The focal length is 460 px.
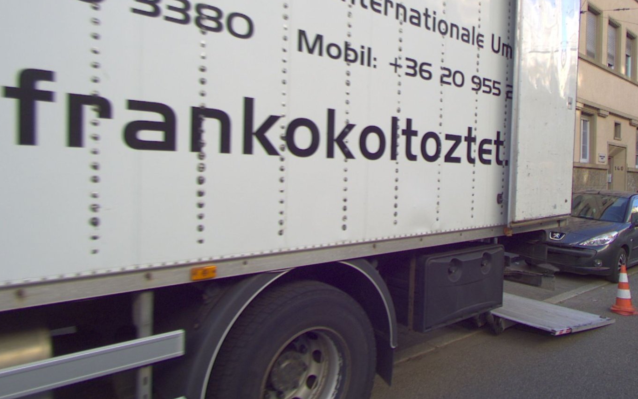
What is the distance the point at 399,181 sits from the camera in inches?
108

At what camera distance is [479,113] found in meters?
3.20

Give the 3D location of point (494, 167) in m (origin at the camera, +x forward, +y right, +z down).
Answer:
(3.38, 1.32, -0.23)

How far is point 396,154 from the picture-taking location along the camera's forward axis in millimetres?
2710

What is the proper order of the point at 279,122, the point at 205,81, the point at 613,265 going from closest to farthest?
the point at 205,81 → the point at 279,122 → the point at 613,265

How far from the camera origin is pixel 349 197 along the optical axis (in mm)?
2541

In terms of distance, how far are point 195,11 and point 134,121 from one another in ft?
1.63

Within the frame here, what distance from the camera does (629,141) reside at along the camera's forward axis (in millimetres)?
17563

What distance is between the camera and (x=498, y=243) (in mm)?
4701

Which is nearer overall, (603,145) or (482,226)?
(482,226)

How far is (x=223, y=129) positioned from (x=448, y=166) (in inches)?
63.5

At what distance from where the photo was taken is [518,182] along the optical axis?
3.36m

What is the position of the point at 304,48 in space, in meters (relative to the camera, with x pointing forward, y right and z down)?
(2.26, -0.07, -0.72)

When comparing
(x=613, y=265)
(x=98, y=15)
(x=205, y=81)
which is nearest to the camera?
(x=98, y=15)

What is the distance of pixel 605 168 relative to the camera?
631 inches

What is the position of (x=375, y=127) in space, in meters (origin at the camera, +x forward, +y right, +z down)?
(2.62, 0.33, -0.40)

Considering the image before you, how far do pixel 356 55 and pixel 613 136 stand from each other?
17.9m

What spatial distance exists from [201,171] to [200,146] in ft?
0.35

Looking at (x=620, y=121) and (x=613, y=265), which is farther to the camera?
(x=620, y=121)

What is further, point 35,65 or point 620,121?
point 620,121

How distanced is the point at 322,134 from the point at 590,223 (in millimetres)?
6717

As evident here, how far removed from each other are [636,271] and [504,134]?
636 cm

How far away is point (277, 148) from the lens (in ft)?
7.36
